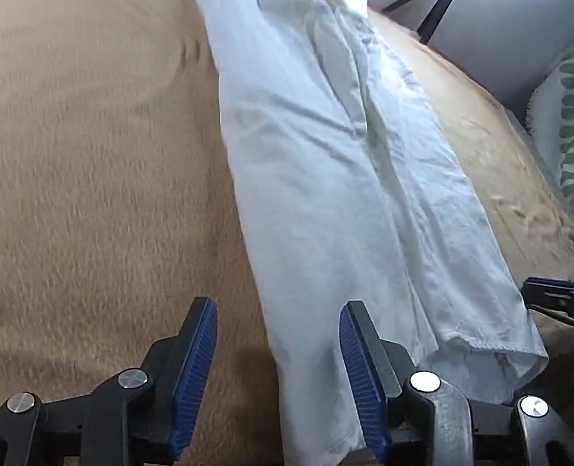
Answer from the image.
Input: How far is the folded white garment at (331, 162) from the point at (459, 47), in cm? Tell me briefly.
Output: About 78.3 centimetres, straight-line.
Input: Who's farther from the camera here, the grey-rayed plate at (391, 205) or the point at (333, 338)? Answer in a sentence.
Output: No grey-rayed plate in view, so I can't say.
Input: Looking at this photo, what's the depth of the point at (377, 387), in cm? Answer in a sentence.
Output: The point at (377, 387) sits about 8.0 centimetres away.
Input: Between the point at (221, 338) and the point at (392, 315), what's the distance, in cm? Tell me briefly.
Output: Around 8.1 centimetres, point to point.
